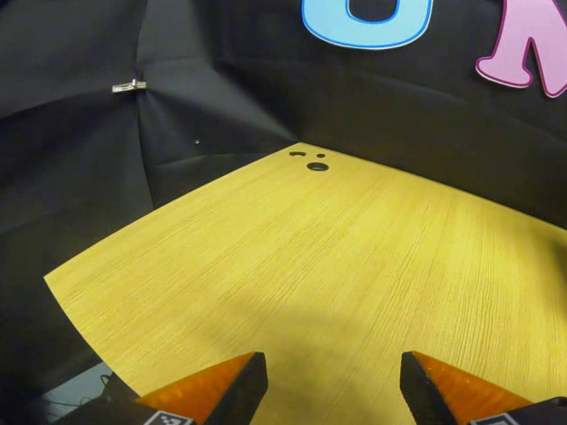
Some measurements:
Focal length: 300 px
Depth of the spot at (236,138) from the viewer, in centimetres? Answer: 83.2 centimetres
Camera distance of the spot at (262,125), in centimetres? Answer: 80.3 centimetres
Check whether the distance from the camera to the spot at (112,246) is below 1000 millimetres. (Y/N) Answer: Y
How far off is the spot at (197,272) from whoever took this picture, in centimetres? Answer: 38.6 centimetres
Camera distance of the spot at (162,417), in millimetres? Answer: 70 millimetres
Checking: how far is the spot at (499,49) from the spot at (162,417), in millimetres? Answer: 702 millimetres
